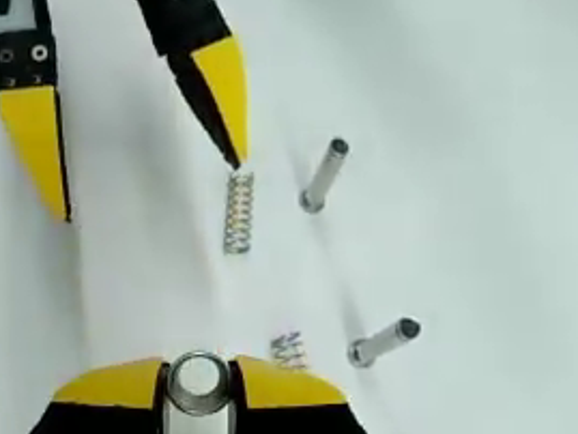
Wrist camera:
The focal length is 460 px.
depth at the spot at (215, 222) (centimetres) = 27
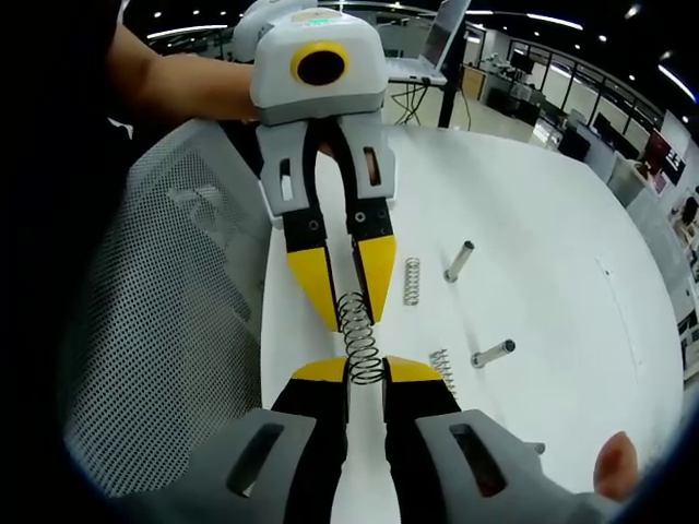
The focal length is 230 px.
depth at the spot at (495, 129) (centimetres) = 277
